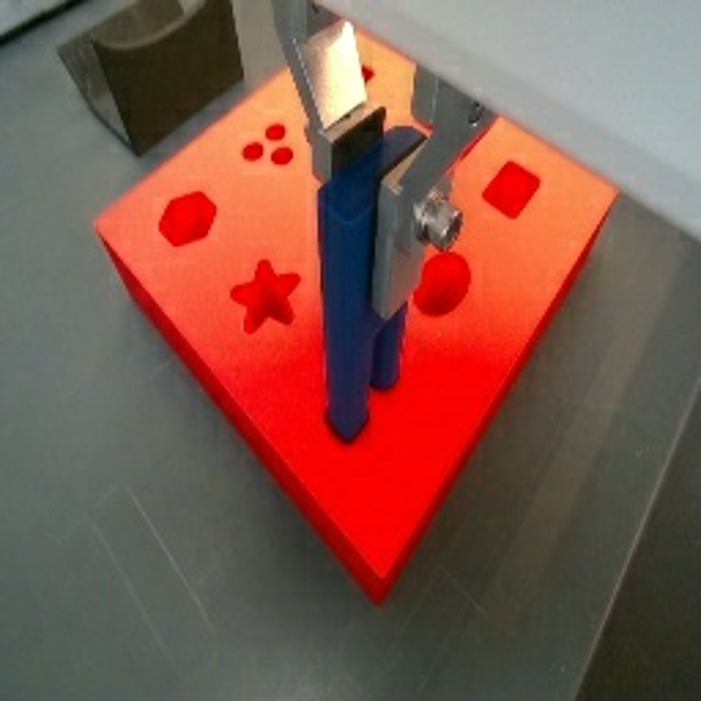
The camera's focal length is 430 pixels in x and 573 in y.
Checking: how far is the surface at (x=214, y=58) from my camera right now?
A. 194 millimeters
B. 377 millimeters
B. 377 millimeters
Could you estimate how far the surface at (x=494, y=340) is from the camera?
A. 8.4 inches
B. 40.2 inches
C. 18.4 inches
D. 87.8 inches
A. 8.4 inches
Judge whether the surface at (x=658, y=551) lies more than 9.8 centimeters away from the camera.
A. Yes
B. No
A. Yes
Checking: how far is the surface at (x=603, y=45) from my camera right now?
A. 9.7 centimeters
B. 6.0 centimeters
B. 6.0 centimeters
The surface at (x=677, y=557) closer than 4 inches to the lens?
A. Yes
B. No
B. No
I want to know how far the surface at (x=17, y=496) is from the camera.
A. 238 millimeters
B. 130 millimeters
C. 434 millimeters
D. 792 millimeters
A. 238 millimeters
